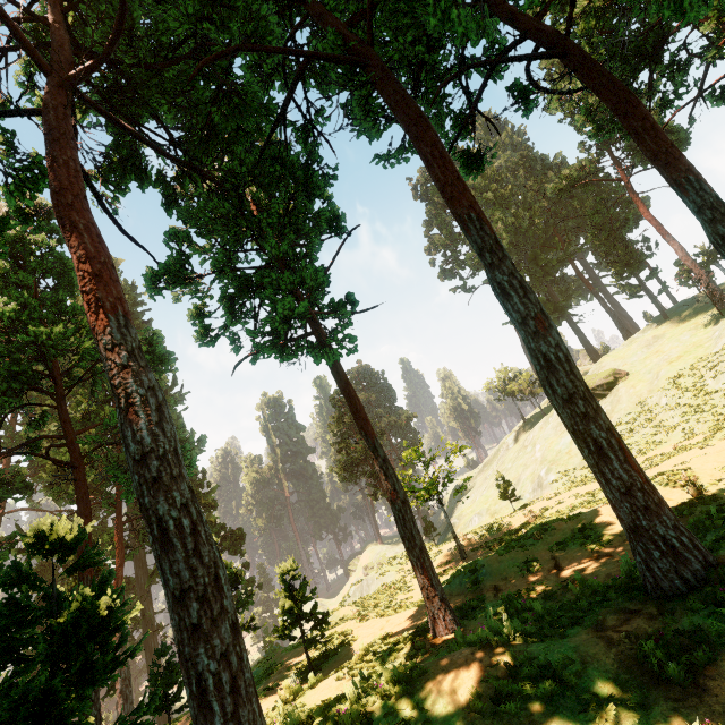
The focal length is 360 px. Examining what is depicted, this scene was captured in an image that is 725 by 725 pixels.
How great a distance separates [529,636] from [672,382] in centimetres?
3185

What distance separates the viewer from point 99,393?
111ft

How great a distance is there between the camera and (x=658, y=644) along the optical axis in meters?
4.75

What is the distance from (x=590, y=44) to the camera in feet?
58.9

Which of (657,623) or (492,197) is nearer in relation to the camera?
(657,623)

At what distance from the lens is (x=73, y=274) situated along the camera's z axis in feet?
65.7

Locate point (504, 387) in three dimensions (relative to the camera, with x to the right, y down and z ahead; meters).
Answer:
(23.64, 4.24, 60.28)

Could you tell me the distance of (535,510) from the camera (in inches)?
1047

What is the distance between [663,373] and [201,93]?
38207 mm

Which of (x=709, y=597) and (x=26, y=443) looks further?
(x=26, y=443)

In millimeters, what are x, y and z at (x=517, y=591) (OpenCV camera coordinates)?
(4669, 6926, 10945)

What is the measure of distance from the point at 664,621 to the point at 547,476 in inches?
1308

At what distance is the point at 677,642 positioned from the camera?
4711 millimetres

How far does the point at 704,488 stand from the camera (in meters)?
11.5

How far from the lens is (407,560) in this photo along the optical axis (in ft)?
105

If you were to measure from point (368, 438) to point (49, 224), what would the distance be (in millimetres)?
24963

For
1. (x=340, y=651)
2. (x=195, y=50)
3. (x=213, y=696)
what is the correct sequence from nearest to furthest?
(x=213, y=696) → (x=195, y=50) → (x=340, y=651)

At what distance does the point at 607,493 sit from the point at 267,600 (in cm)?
8869

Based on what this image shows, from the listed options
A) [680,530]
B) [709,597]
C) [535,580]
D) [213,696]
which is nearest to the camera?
[213,696]

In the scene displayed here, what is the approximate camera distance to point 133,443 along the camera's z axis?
4.87m

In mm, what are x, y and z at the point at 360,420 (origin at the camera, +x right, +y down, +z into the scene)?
(-57, 1963, 12195)

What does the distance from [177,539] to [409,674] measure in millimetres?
4983
